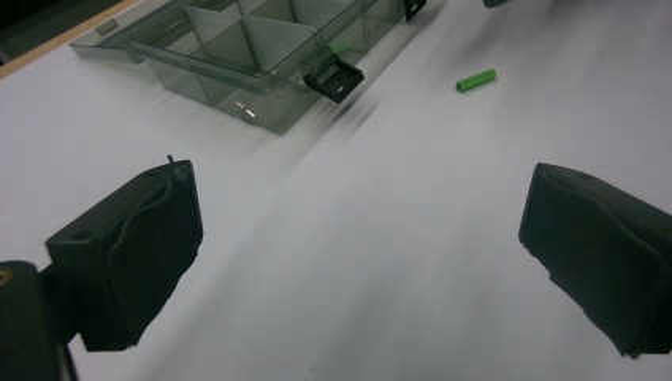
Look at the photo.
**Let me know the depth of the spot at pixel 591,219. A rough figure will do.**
about 65 mm

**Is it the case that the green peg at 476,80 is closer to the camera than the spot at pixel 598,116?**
no

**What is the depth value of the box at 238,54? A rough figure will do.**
about 234 mm

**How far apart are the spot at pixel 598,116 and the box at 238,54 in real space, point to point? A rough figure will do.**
about 218 mm

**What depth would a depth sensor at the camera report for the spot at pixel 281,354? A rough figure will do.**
about 130 mm

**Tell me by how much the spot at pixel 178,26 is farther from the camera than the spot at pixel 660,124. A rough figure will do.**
about 86 mm

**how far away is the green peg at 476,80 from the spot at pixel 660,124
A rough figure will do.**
about 91 mm

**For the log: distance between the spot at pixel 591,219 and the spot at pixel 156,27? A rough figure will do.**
about 278 mm

